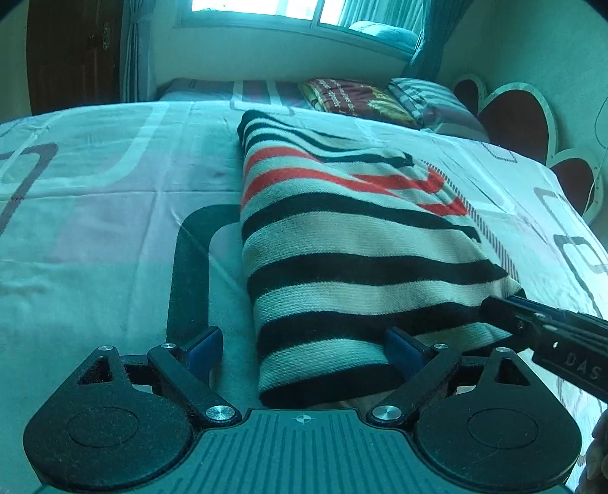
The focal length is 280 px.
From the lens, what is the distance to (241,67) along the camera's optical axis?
145.2cm

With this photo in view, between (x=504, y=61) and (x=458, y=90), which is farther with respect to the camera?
(x=458, y=90)

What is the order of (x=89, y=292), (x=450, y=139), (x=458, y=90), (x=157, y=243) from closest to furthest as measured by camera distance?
(x=89, y=292)
(x=157, y=243)
(x=450, y=139)
(x=458, y=90)

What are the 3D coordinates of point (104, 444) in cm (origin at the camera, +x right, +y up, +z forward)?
(-4.5, -4.0, 4.1)

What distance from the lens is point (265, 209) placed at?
17.2cm

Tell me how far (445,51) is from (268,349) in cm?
227.2

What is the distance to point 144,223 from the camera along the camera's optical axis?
0.204m

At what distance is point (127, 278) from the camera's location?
167 millimetres

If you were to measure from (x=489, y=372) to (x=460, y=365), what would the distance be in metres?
0.014

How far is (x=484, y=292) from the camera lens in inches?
6.54

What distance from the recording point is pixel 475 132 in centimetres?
124.2

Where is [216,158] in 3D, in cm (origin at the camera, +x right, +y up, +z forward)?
(-9.9, 11.4, 28.3)

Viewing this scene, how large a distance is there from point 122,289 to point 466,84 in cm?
229.7

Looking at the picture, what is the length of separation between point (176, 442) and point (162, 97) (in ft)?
5.146

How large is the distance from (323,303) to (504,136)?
187.8cm

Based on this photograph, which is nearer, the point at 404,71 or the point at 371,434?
the point at 371,434

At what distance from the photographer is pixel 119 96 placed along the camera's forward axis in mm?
1287

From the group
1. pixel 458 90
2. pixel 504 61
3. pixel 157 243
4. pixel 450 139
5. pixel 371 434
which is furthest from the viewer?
pixel 458 90

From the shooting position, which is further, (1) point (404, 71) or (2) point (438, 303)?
(1) point (404, 71)

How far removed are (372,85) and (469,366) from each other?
1825 millimetres

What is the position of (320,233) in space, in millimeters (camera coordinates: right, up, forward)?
(8, 17, 160)

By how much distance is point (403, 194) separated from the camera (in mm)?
243

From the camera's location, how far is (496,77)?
1.297m
